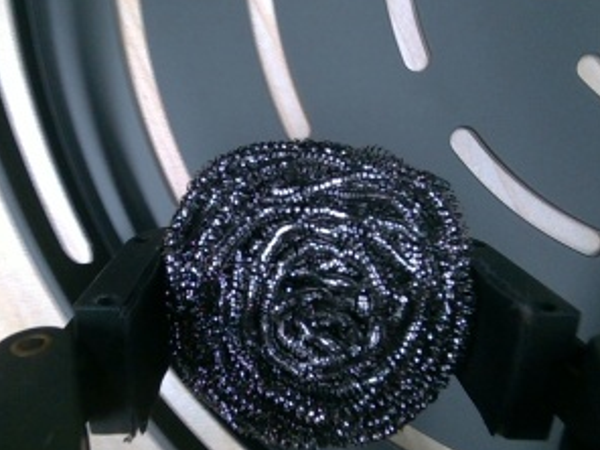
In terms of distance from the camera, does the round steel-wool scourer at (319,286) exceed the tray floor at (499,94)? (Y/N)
N
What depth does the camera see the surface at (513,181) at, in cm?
13.9cm
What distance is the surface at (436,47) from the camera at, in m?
0.134m
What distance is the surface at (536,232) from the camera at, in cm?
14.1cm
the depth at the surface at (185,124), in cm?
13.5cm
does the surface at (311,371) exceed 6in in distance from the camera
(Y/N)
N
